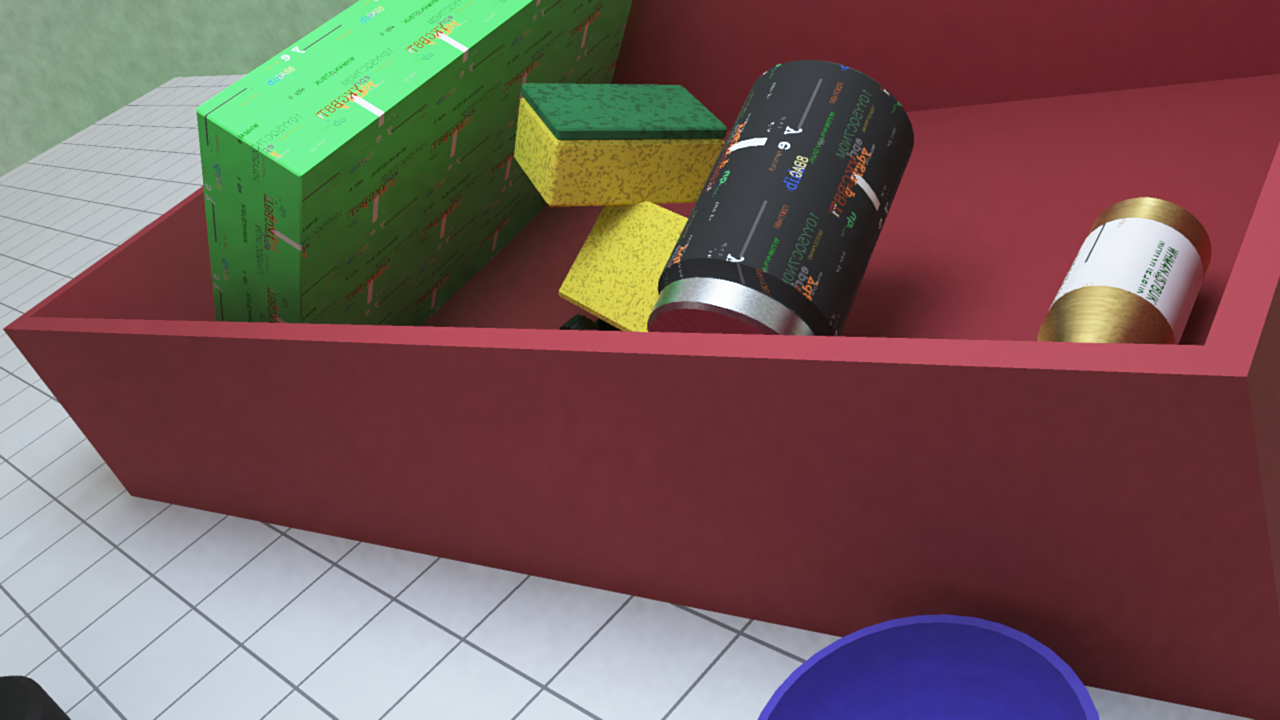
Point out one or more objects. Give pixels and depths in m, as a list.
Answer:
- sponge [616,143]: 0.549 m
- jar [789,207]: 0.453 m

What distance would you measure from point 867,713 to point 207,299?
0.50m

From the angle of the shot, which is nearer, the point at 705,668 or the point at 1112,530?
the point at 1112,530

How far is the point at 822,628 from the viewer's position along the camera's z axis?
0.41m

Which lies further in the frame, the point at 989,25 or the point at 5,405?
the point at 5,405

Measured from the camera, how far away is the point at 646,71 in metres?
0.81

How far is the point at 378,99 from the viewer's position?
54.6 centimetres

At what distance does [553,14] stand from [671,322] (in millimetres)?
262

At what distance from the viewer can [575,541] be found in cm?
46.2

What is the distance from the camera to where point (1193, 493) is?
29.2cm

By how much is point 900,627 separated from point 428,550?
0.813 ft

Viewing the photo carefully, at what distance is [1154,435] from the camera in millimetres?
287

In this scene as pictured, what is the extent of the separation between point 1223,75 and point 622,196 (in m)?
0.32

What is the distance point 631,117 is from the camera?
0.56 m

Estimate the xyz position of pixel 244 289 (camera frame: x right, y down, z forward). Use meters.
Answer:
(-0.195, -0.035, 0.594)

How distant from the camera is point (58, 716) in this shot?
1.652ft

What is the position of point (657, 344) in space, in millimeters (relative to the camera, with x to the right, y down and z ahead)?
(5, -5, 370)
